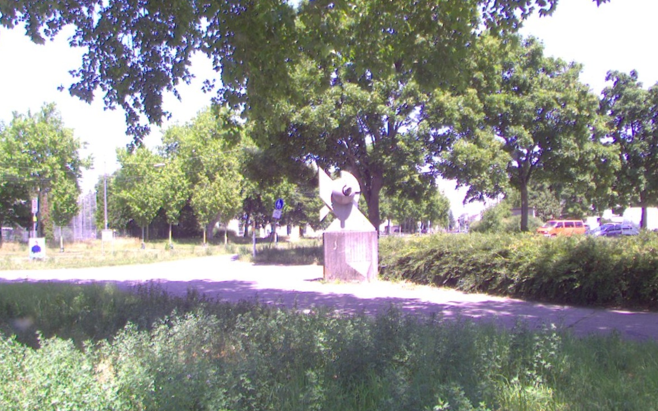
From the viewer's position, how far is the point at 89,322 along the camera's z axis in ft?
25.8

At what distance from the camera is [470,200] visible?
3283cm

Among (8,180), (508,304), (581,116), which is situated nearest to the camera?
(508,304)

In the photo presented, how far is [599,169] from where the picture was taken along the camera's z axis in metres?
29.1

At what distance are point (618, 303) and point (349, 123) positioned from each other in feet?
49.7

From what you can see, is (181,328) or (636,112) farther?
(636,112)

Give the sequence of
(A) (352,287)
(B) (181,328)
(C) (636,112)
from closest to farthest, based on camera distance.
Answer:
(B) (181,328) < (A) (352,287) < (C) (636,112)

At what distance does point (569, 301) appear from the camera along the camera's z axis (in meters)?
11.1

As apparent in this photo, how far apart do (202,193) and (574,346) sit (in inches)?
1999

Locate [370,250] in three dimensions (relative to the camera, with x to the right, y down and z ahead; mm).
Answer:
(1164, 1247, 16132)

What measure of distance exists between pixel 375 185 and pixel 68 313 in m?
19.2

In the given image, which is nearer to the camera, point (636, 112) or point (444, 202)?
point (636, 112)

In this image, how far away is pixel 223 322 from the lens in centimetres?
699

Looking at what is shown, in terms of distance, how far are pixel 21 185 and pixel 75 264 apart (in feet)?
145

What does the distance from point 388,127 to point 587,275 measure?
15.8m

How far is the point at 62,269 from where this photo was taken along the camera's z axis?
75.5 feet

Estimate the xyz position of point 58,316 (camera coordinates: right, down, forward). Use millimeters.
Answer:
(-3966, 1571, 7952)

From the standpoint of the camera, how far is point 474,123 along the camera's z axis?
22743 mm

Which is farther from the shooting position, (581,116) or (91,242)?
(91,242)

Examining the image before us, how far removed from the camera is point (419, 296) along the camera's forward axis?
1258cm

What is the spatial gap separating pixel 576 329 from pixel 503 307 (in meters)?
2.47

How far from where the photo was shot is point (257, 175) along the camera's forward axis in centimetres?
2643

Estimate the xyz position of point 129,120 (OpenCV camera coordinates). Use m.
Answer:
(-4.82, -1.97, 13.41)
